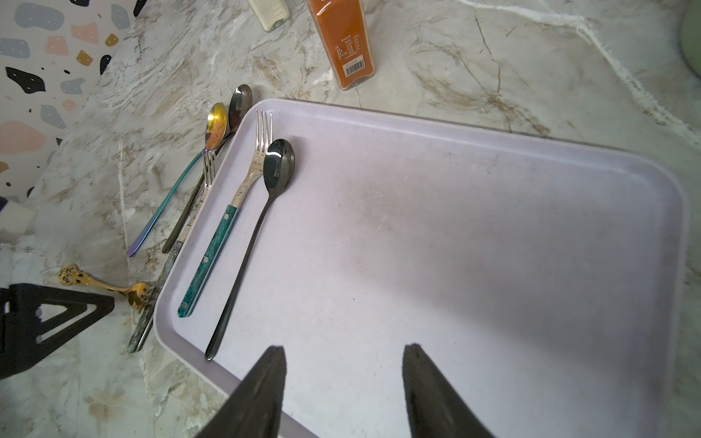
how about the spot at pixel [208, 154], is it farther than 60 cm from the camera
nope

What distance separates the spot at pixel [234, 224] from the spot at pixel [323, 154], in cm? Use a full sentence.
The Euclidean distance from the spot at pixel [234, 224] to the spot at pixel [323, 154] measures 11.9 cm.

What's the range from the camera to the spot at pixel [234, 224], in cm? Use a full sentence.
The z-distance from the camera to the spot at pixel [234, 224] is 26.4 cm.

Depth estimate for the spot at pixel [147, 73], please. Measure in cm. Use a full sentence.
The estimated depth of the spot at pixel [147, 73] from the camera is 39.6 cm.

